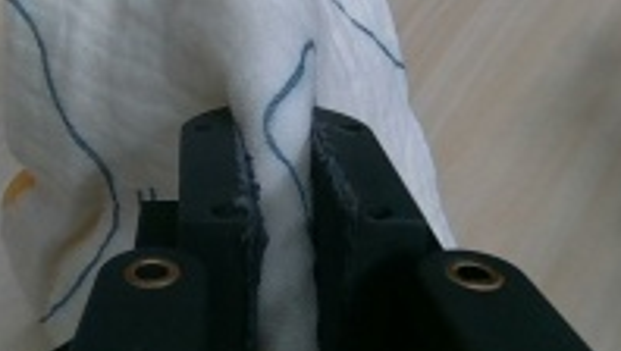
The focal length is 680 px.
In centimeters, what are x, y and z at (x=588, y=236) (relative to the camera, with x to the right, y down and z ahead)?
(9.6, 2.1, 25.8)

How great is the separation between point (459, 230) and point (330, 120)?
153 millimetres

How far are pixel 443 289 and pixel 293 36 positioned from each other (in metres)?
0.043

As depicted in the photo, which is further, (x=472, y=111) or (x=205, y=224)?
(x=472, y=111)

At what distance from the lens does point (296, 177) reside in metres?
0.094

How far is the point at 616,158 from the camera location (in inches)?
11.09

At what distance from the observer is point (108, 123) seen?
0.114 meters

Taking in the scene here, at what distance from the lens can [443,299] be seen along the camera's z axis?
0.070 metres

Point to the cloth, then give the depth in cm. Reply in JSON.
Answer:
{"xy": [186, 29], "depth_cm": 10.1}

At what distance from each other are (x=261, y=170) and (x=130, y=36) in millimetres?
35

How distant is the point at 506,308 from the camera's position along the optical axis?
0.229 feet

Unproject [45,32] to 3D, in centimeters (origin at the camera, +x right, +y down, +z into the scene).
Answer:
(-4.5, -2.4, 11.0)

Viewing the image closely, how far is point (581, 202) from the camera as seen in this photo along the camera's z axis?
0.265 meters

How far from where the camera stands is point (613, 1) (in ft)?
1.078

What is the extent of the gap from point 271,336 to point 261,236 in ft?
0.042

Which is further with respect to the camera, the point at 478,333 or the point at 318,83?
the point at 318,83

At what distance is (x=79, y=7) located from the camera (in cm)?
10.8
